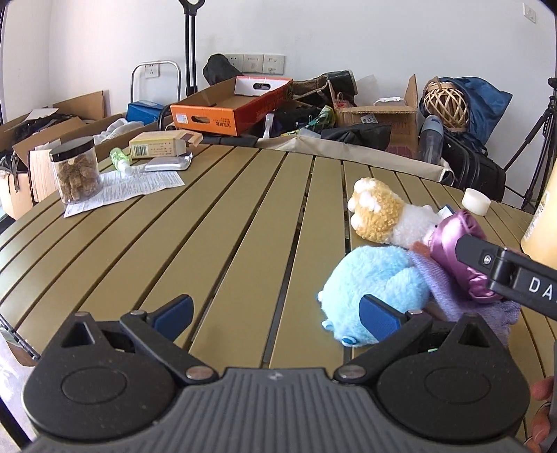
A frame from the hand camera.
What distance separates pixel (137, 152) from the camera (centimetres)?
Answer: 48.2 cm
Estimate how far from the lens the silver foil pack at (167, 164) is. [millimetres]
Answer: 448 mm
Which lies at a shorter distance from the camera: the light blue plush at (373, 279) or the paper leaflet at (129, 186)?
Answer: the light blue plush
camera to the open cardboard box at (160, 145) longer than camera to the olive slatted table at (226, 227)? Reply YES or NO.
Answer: YES
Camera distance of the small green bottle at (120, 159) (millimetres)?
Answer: 428 mm
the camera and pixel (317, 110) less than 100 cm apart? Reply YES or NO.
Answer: YES
